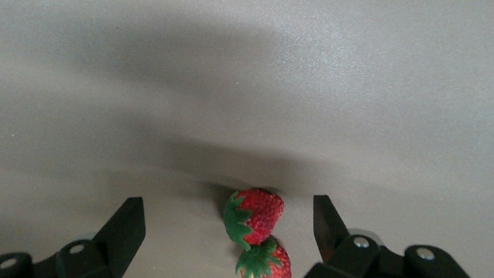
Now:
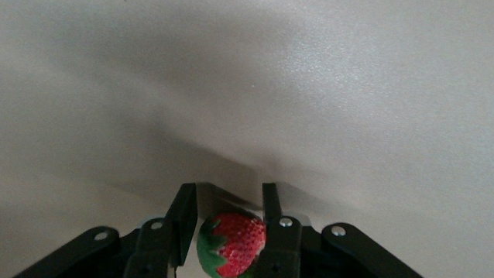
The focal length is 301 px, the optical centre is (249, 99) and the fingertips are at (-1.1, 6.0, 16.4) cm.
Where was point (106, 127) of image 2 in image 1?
[112, 127]
